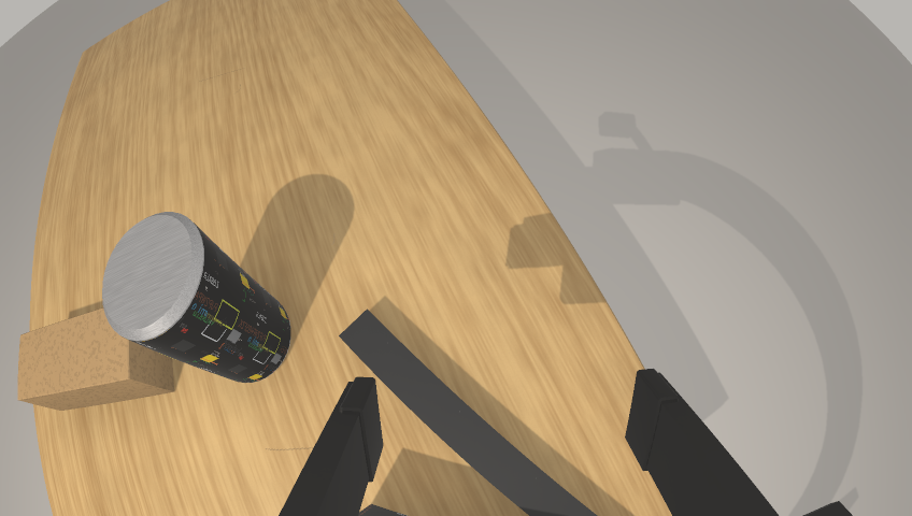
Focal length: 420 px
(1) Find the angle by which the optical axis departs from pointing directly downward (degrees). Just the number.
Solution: 25
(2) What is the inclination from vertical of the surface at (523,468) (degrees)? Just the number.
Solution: 90
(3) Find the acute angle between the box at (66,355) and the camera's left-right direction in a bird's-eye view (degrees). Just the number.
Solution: 16
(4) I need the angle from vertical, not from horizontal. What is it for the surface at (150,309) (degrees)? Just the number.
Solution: 90
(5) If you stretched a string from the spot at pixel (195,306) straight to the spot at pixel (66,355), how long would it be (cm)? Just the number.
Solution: 17.8
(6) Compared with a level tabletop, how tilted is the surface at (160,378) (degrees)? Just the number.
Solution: 90
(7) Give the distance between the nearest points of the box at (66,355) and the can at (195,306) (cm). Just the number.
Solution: 3.9
